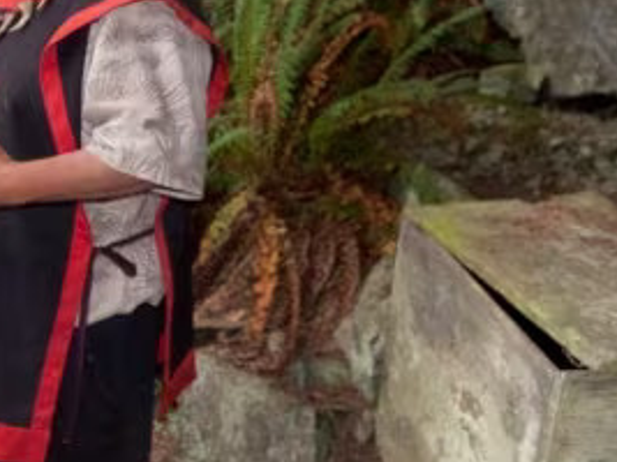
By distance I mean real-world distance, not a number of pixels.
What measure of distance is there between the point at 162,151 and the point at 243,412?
1.42 meters

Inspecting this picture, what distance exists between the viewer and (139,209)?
1.45 metres

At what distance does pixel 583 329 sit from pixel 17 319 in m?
1.02

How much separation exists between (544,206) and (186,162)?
3.83 ft

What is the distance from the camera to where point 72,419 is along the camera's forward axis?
1.46 m

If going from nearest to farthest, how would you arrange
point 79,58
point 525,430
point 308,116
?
point 79,58 → point 525,430 → point 308,116

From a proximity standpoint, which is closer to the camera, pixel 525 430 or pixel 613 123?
pixel 525 430

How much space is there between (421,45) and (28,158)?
2009mm

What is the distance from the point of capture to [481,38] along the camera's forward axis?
3.63m

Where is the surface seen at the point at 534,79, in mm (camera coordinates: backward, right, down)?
(-3329, 867, -589)

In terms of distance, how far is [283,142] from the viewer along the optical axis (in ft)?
9.54

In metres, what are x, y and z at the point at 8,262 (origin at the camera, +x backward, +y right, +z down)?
(-1.40, -0.54, 0.06)

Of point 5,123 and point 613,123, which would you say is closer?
point 5,123

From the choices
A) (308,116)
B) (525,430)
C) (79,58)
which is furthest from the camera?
(308,116)

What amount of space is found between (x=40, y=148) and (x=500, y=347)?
987 mm

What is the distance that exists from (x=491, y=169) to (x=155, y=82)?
6.76 feet

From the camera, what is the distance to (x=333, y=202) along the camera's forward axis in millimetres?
2881

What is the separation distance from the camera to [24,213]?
137cm

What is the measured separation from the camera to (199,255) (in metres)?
2.80

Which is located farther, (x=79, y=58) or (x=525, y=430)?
(x=525, y=430)

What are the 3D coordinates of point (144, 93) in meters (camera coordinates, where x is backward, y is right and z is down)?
(-1.29, -0.27, -0.22)

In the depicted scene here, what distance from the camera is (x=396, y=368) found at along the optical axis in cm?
232

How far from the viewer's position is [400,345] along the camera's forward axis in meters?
2.29
